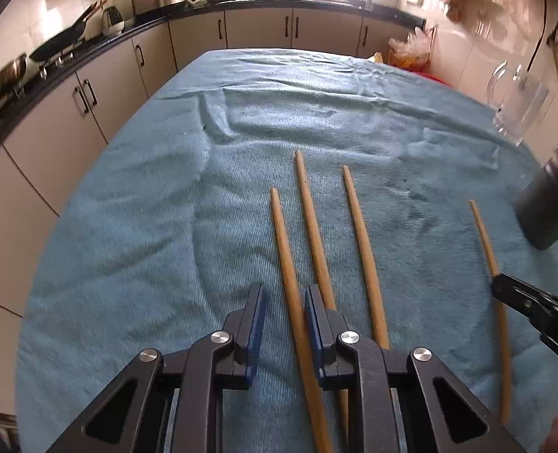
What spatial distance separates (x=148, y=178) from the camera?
0.176m

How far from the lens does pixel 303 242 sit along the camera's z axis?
5.79 inches

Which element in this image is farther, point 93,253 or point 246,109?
point 246,109

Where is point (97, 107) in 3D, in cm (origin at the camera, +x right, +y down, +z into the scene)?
(-74.3, -48.7, 67.2)

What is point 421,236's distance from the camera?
15.1 centimetres

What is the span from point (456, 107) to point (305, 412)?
0.467m

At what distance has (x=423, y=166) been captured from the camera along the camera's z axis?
19.2 centimetres

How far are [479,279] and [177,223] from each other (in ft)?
0.743

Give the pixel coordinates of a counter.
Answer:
(48,80)

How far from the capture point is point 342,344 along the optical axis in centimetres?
6.8

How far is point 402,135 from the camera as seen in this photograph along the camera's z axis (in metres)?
0.217

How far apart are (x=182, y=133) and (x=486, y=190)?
1.067 feet

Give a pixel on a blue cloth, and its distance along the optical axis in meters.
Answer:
(171, 224), 0.153 meters

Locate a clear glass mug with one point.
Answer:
(516,96)

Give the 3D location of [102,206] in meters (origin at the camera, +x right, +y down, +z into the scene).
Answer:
(-0.149, -0.018, 0.160)

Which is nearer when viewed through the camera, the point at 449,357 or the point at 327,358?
the point at 327,358

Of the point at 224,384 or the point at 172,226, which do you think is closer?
the point at 224,384

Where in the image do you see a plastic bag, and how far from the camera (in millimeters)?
(408, 51), 765 millimeters

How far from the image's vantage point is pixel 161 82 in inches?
42.35

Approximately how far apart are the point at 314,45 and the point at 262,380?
1425 millimetres

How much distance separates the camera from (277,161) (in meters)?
0.185
